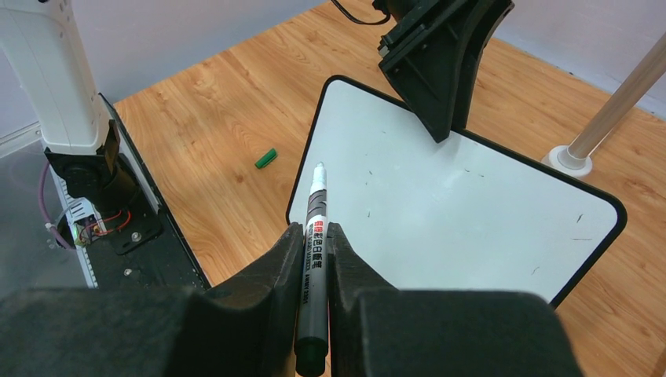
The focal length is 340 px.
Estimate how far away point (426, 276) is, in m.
0.354
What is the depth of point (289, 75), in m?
0.683
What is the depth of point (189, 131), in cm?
61.6
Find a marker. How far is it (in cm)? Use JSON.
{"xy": [311, 347], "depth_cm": 9.1}
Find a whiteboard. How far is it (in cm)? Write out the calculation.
Position in the image: (461, 217)
Endpoints: (304, 152), (582, 275)
Apparent size = sqrt((582 - 304)**2 + (275 - 152)**2) = 304 px
Actual size ~ 29.5 cm
Distance from the camera = focal length * actual size / apparent size = 340 * 29.5 / 304 = 33.0 cm
